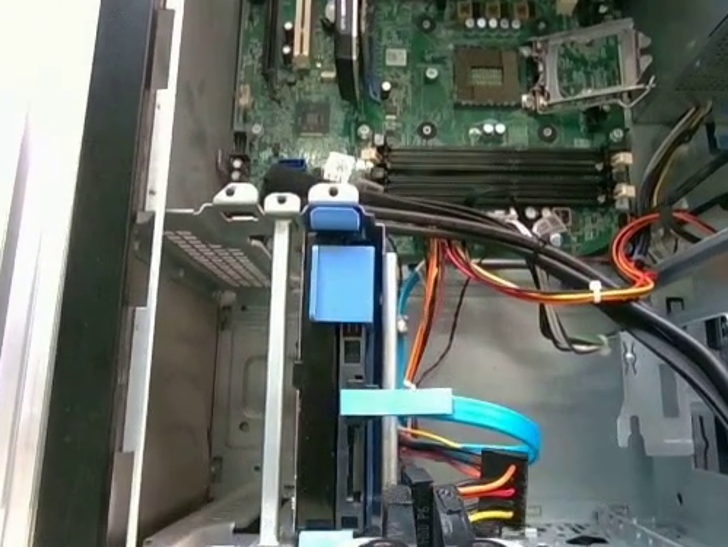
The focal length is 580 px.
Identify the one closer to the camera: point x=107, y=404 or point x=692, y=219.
Point x=107, y=404
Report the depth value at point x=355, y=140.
36.1 cm
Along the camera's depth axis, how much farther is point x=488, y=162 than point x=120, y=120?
15.4 cm
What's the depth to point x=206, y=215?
21.0 cm
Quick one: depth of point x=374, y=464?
19.2 cm
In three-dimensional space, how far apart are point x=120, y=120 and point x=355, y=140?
18.5 cm
